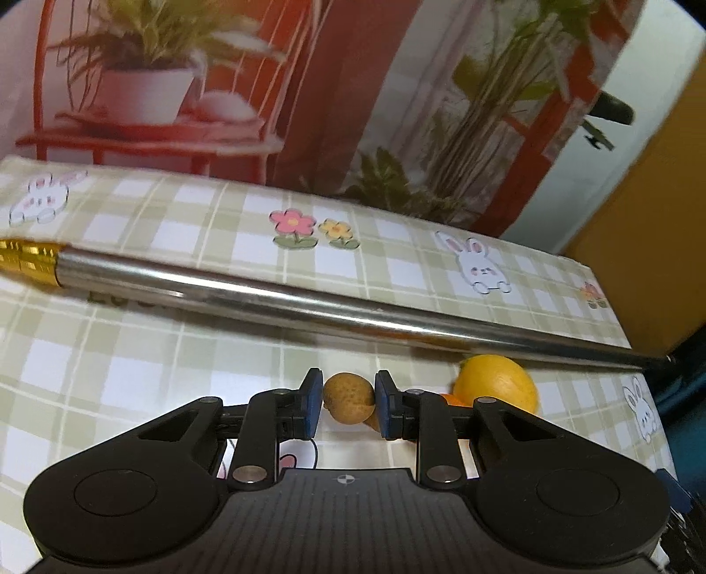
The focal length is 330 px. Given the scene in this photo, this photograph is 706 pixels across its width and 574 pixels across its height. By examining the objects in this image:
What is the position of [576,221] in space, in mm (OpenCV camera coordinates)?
(876, -290, 996)

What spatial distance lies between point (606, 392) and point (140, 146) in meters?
0.76

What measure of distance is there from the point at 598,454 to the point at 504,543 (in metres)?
0.04

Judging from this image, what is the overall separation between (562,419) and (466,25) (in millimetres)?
535

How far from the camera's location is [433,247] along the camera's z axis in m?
0.35

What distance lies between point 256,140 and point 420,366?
429 mm

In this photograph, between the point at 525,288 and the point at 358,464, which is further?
the point at 525,288

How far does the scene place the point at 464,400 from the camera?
196mm

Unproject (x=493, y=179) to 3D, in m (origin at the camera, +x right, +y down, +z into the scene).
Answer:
(0.302, -0.240, 0.591)

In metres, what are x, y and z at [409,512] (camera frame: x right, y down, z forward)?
(0.012, 0.039, 0.050)

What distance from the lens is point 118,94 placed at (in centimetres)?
34.1

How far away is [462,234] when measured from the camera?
0.40m

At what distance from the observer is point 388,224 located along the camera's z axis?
0.35m

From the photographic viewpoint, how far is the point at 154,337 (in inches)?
7.47

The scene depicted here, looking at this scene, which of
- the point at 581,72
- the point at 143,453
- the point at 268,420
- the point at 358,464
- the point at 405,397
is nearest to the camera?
the point at 143,453

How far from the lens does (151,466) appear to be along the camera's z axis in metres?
0.06

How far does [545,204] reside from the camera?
38.06 inches

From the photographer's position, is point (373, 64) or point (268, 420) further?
point (373, 64)

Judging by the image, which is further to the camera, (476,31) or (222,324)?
(476,31)

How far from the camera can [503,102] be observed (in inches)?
17.91

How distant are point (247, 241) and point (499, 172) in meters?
0.54

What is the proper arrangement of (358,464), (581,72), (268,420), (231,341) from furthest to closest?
(581,72) → (231,341) → (358,464) → (268,420)

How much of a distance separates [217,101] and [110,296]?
36.0 cm
